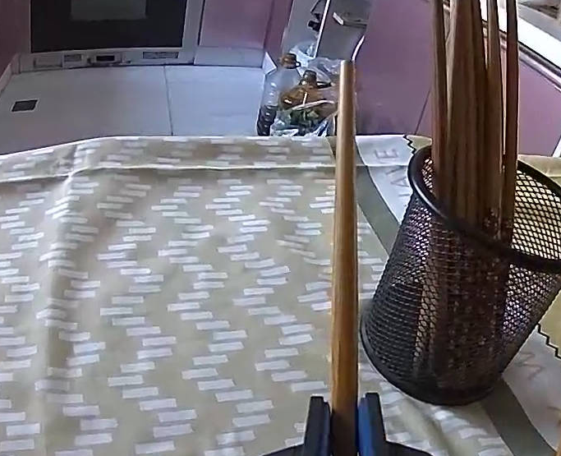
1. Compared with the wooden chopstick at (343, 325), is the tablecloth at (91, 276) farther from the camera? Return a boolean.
true
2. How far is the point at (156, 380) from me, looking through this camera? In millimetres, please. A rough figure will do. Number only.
213
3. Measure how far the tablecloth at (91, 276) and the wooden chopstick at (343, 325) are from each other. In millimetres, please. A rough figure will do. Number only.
173
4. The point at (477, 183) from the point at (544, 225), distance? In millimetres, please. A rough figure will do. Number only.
44
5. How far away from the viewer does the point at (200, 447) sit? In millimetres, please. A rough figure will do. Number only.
191
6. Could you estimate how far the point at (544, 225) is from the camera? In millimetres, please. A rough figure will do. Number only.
224
